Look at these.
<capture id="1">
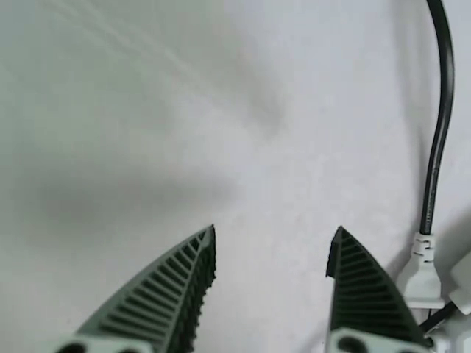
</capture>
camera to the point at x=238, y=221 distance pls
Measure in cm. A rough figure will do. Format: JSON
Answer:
{"value_cm": 17}
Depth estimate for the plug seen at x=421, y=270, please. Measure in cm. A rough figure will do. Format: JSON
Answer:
{"value_cm": 16}
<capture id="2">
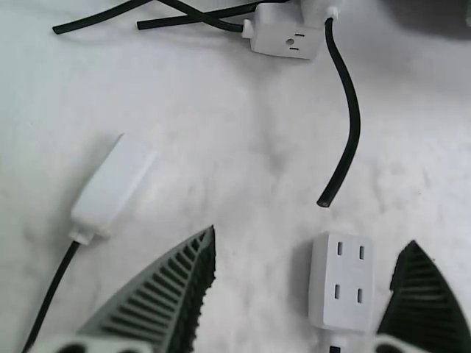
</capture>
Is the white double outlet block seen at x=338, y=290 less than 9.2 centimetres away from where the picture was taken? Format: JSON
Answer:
{"value": false}
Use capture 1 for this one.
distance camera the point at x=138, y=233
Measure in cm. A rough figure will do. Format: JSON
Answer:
{"value_cm": 17}
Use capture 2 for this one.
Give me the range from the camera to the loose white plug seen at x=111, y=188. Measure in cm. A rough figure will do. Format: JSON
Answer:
{"value_cm": 16}
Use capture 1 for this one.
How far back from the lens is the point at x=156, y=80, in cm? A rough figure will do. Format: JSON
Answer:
{"value_cm": 14}
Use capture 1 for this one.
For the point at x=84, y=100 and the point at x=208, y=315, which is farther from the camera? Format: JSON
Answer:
{"value": "point at x=208, y=315"}
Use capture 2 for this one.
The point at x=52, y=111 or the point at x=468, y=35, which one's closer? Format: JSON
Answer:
{"value": "point at x=52, y=111"}
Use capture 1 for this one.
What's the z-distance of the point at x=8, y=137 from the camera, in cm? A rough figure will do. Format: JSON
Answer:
{"value_cm": 15}
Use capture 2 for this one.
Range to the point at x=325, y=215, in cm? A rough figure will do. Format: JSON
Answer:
{"value_cm": 20}
